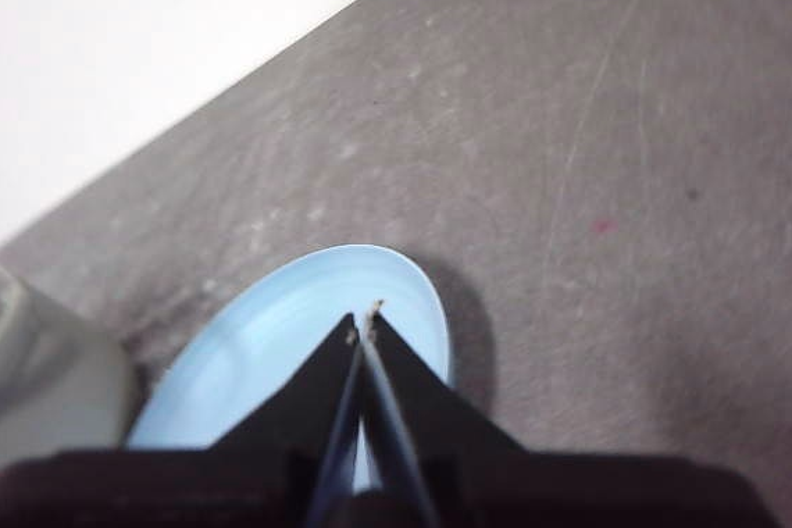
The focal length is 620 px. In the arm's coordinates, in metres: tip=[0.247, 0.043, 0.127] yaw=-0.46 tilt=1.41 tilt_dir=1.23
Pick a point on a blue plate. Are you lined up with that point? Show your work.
Blue plate: pixel (270, 328)
Going straight down, the gripper lands: below the picture
Offset right in the picture: about -0.136 m
Offset up in the picture: about 0.171 m
Picture right, in the arm's axes = (cos(yaw), sin(yaw)) = (cos(-0.46), sin(-0.46)) = (0.896, -0.444)
Picture up, in the arm's axes = (-sin(yaw), cos(yaw)) = (0.444, 0.896)
Move = offset right * picture right + offset up * picture up = -0.136 * (0.896, -0.444) + 0.171 * (0.444, 0.896) = (-0.046, 0.214) m
Target = tip + move = (0.247, 0.043) + (-0.046, 0.214) = (0.201, 0.257) m
Distance to move = sqrt((-0.046)^2 + 0.214^2) = 0.219 m
Lined up (within 0.02 m)? 0.219 >= 0.02, so no
